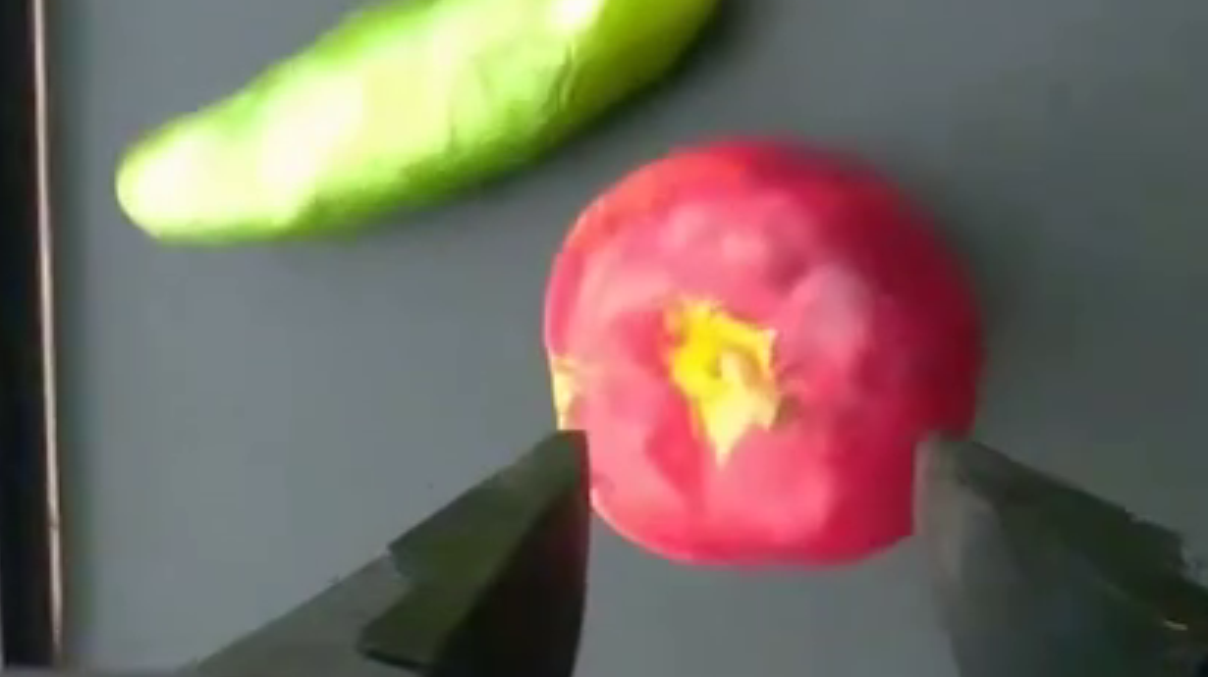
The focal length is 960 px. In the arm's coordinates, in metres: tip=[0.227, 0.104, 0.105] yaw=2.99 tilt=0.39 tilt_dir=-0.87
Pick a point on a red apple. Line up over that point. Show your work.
Red apple: at (755, 357)
Where the gripper would land: (815, 428)
Gap right in the picture ≈ -0.009 m
Gap up in the picture ≈ 0.011 m
Picture right, in the arm's axes = (cos(yaw), sin(yaw)) = (cos(2.99), sin(2.99)) = (-0.989, 0.151)
Picture up, in the arm's axes = (-sin(yaw), cos(yaw)) = (-0.151, -0.989)
Move = gap right × picture right + gap up × picture up = -0.009 × (-0.989, 0.151) + 0.011 × (-0.151, -0.989) = (0.007, -0.012) m
Goal = tip + move = (0.227, 0.104) + (0.007, -0.012) = (0.234, 0.092) m
Length of the move = √(0.007² + (-0.012)²) = 0.014 m
Lined up before the move (within 0.02 m)? 0.014 < 0.02, so yes
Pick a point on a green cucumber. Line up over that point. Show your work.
Green cucumber: at (434, 63)
Where the gripper would land: (815, 428)
Gap right in the picture ≈ -0.085 m
Gap up in the picture ≈ 0.065 m
Picture right, in the arm's axes = (cos(yaw), sin(yaw)) = (cos(2.99), sin(2.99)) = (-0.989, 0.151)
Picture up, in the arm's axes = (-sin(yaw), cos(yaw)) = (-0.151, -0.989)
Move = gap right × picture right + gap up × picture up = -0.085 × (-0.989, 0.151) + 0.065 × (-0.151, -0.989) = (0.074, -0.077) m
Goal = tip + move = (0.227, 0.104) + (0.074, -0.077) = (0.301, 0.027) m
Length of the move = √(0.074² + (-0.077)²) = 0.107 m
Lined up before the move (within 0.02 m)? 0.107 ≥ 0.02, so no
